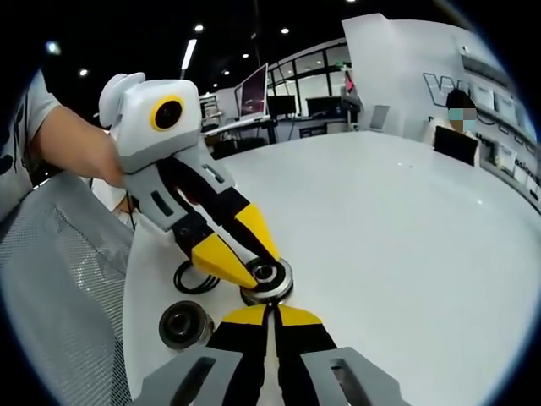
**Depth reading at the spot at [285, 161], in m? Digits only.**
0.448

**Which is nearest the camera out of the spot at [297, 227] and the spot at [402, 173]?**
spot at [297, 227]

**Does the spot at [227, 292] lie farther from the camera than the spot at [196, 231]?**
Yes

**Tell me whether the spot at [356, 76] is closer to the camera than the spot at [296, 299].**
No

